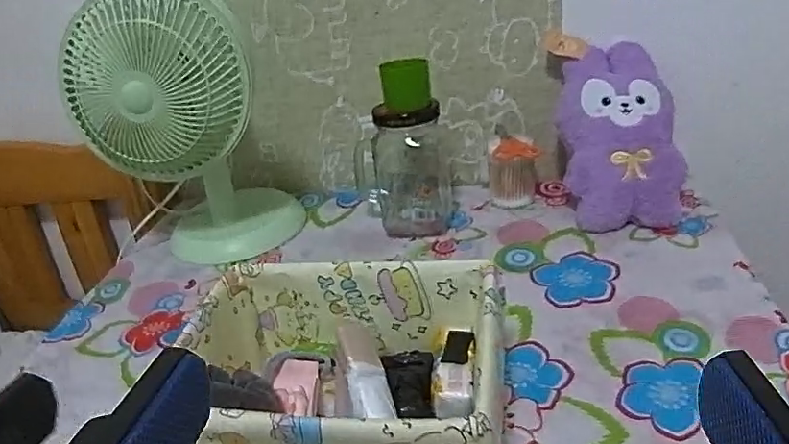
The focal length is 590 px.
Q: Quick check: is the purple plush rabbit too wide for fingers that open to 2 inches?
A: Yes.
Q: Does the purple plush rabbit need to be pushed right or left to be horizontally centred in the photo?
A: Left.
